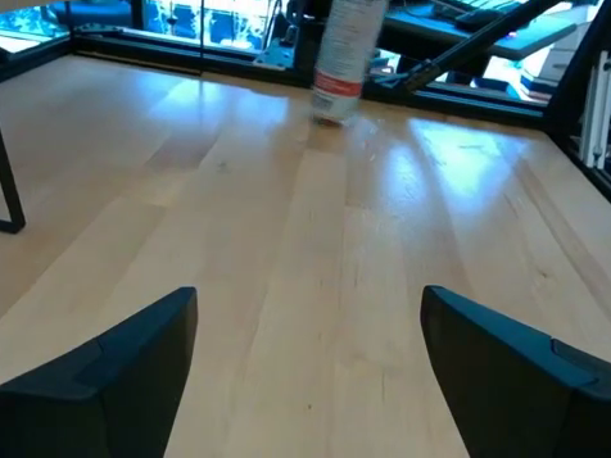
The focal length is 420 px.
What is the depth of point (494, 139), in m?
0.55
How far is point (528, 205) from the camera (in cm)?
41.2
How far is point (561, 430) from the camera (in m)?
0.06
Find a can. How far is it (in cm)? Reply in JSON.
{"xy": [329, 103], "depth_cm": 49.0}
